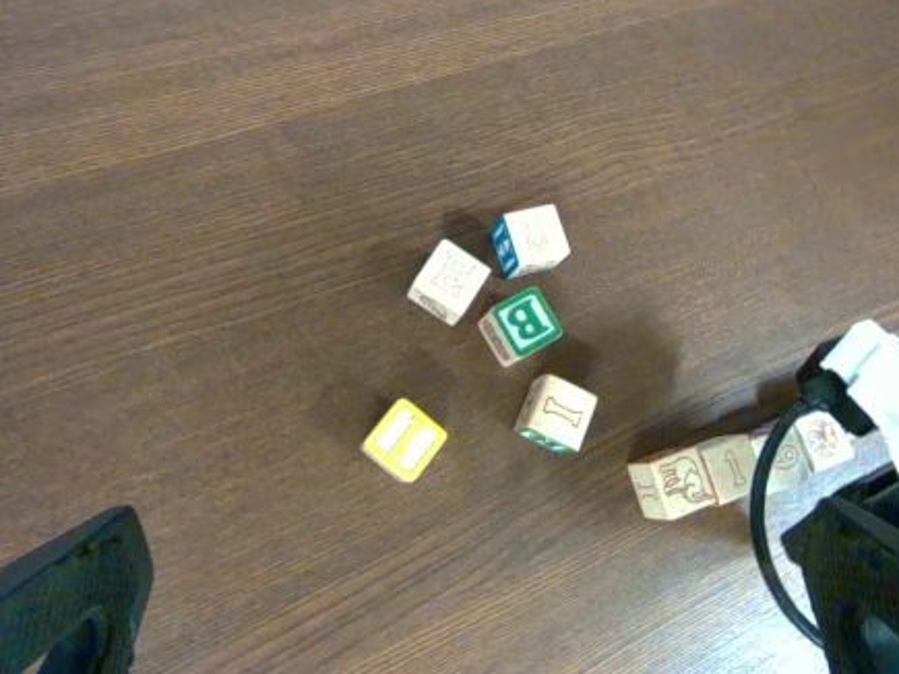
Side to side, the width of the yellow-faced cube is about 2.9 cm.
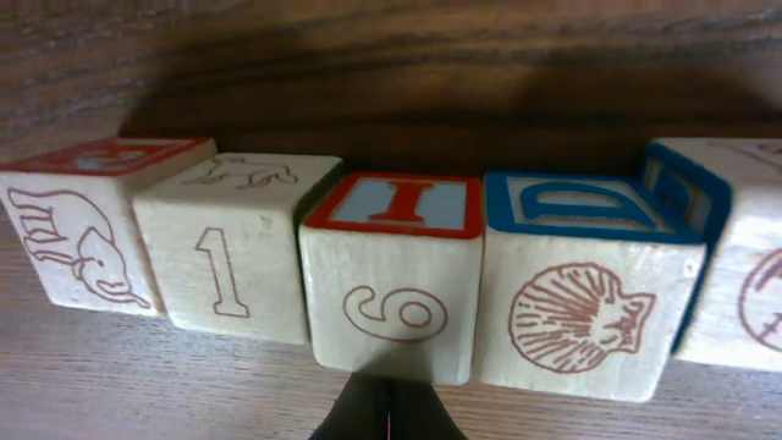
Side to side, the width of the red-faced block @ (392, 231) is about 2.8 cm.
